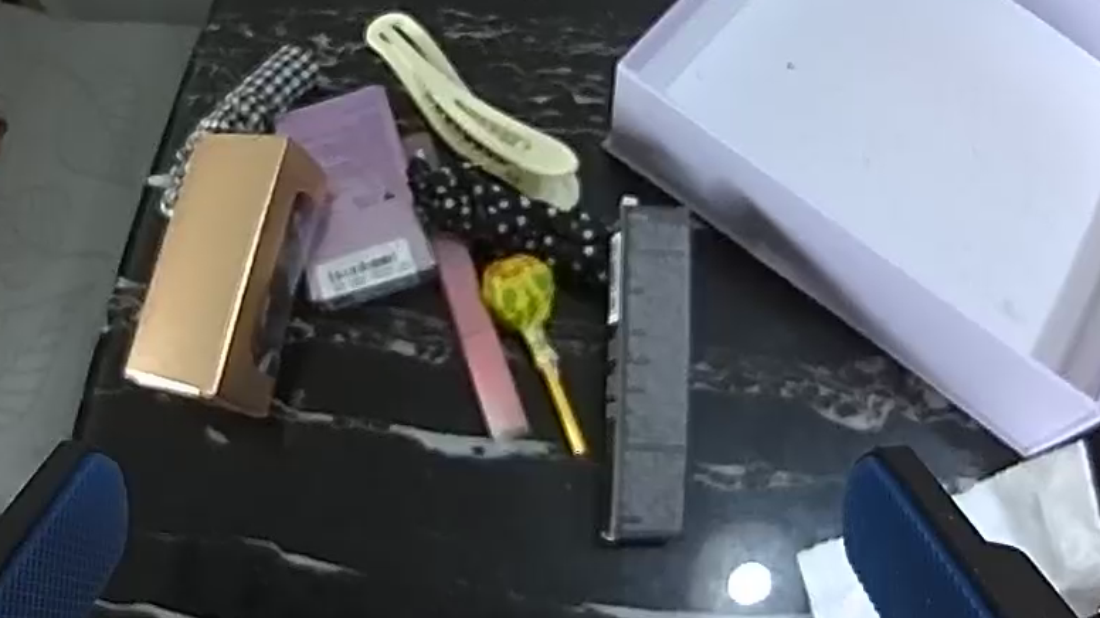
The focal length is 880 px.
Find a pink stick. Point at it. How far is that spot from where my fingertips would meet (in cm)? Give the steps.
Where the fingertips would meet: pixel (493, 432), depth: about 12.9 cm
Pink stick: pixel (484, 346), depth: about 31.8 cm
Ahead = object depth - fingertip depth = 31.8 - 12.9 = 18.9 cm
Right of the fingertips: about -0.2 cm
Down from the fingertips: about 2.0 cm
Straight-line distance = sqrt(ahead^2 + right^2 + down^2) = sqrt(18.9^2 + (-0.2)^2 + 2.0^2) = 19.0 cm
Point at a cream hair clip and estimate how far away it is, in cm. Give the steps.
Location: (469, 112)
Opposite edges: (365, 29), (576, 203)
Apparent size = sqrt((576 - 365)^2 + (203 - 29)^2) = 273 px
Physical size: about 11.4 cm
Depth = focal length * physical size / apparent size = 880 * 11.4 / 273 = 36.7 cm
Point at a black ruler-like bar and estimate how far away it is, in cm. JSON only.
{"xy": [649, 367], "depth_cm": 29.1}
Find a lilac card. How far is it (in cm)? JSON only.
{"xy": [352, 204], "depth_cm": 34.6}
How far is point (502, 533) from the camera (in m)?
0.29
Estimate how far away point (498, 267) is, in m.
0.32
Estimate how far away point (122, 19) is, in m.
0.93
